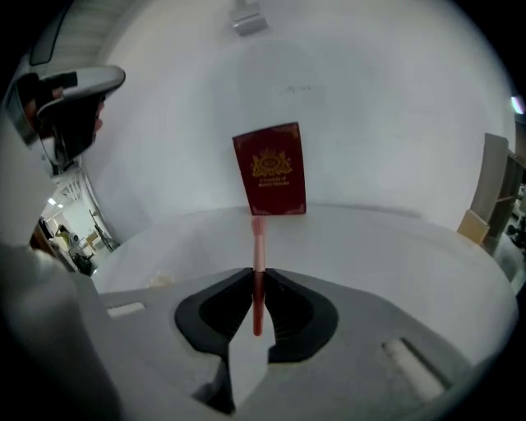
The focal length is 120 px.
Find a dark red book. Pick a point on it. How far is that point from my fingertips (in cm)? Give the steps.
Where the fingertips would meet: pixel (253, 265), depth ≈ 10.7 cm
Dark red book: pixel (269, 155), depth ≈ 25.8 cm
Forward = object depth − fingertip depth = 25.8 − 10.7 = 15.1 cm
Right of the fingertips ≈ 2.5 cm
Down from the fingertips ≈ -16.6 cm
Total distance = √(forward² + right² + down²) = √(15.1² + 2.5² + (-16.6)²) = 22.6 cm
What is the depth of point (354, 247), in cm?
19.2
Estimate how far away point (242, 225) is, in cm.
32.4
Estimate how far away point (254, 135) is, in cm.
24.4
